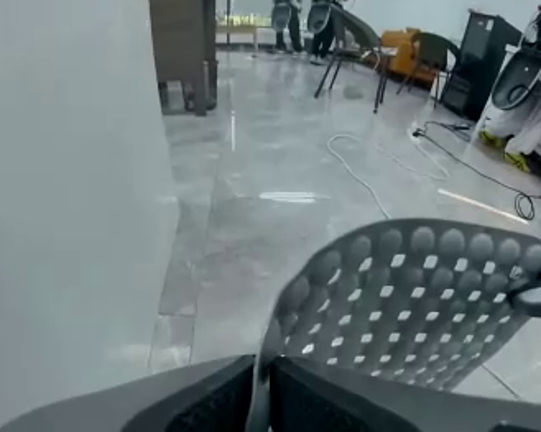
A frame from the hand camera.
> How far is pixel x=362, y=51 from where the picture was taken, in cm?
145.2 centimeters.
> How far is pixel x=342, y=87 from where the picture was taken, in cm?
217.1 centimeters.
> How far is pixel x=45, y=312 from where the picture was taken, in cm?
16.5 centimeters.
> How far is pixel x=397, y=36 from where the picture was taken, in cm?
326.0 centimeters.
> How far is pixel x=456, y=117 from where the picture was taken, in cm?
206.7 centimeters.
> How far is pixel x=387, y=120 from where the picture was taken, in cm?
154.8 centimeters.
